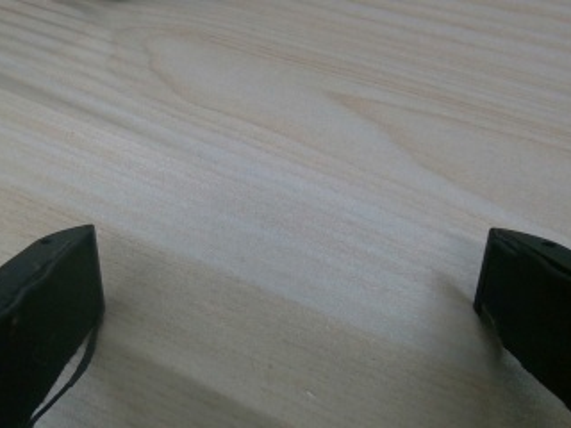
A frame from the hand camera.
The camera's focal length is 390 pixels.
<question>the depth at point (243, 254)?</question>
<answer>About 10.3 cm.</answer>
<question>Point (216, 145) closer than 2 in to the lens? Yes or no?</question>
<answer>No.</answer>
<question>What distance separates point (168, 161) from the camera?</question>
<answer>I'd estimate 11.5 cm.</answer>
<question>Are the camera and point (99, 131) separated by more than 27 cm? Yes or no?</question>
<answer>No.</answer>
